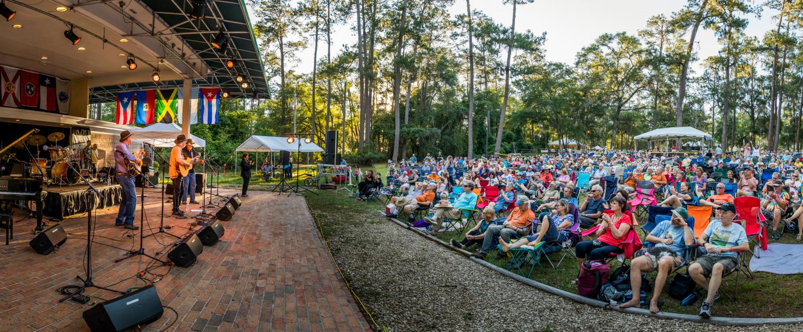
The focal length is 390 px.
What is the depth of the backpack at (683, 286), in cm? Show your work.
Edges: (668, 286), (695, 286)
Physical span ≈ 29.7 cm
Apparent span = 695 - 668 = 27 px
Depth = focal length · physical span / apparent span = 390 · 29.7 / 27 = 429.0 cm
